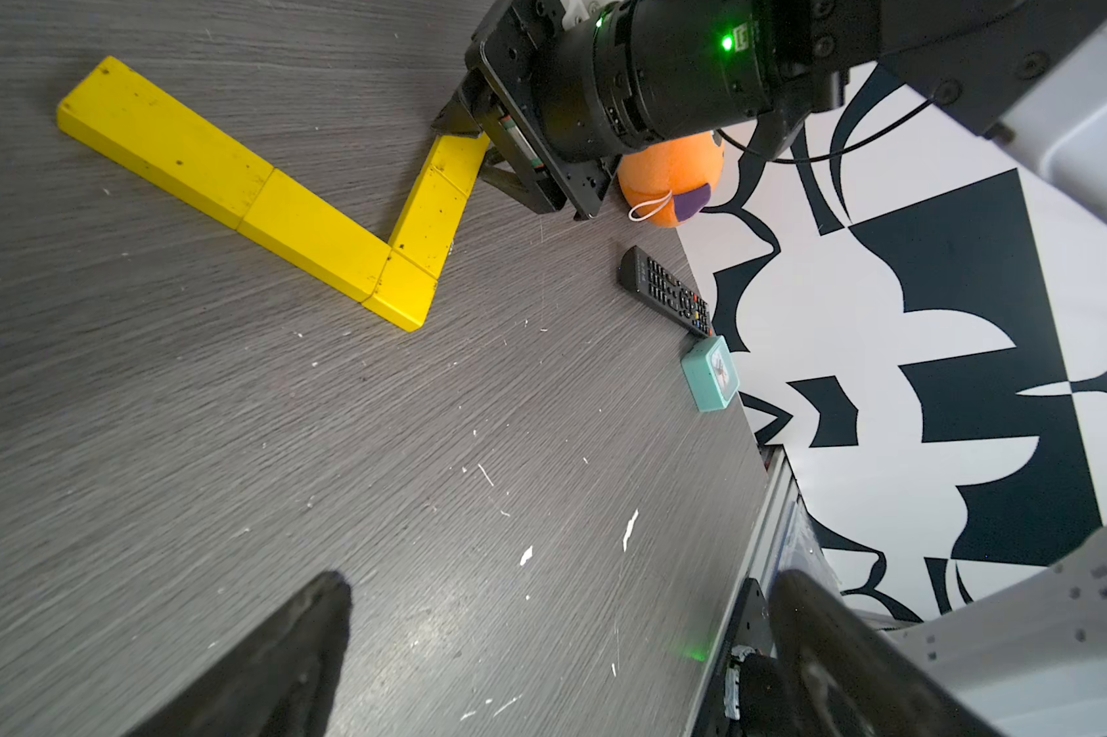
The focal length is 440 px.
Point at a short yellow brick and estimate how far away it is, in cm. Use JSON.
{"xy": [293, 223], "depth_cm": 20.3}
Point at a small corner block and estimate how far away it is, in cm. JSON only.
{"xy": [403, 296], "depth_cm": 23.5}
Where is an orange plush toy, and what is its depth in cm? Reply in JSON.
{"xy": [669, 176], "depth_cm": 37.7}
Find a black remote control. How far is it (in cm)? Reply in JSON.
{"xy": [665, 294], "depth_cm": 44.2}
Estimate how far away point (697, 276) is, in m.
0.605
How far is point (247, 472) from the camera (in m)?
0.184
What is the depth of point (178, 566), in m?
0.163
